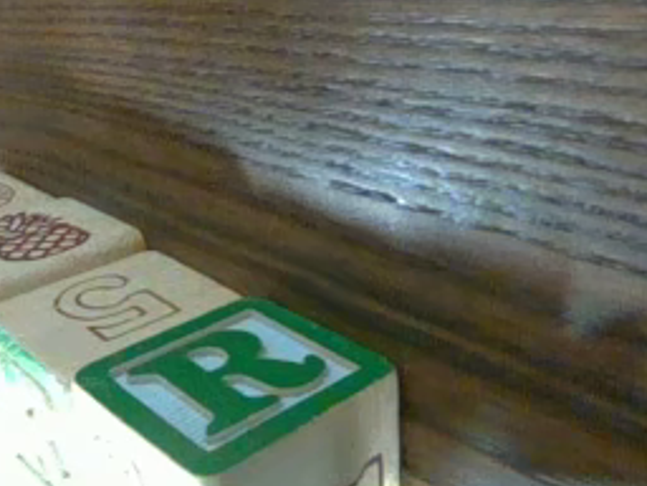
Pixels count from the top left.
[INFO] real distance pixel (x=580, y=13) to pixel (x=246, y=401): 56mm
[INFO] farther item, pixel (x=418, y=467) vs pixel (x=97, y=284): pixel (x=97, y=284)
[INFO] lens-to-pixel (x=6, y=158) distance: 185mm
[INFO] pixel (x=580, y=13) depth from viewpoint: 71mm
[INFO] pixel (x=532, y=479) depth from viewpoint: 91mm
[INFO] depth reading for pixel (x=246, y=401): 96mm
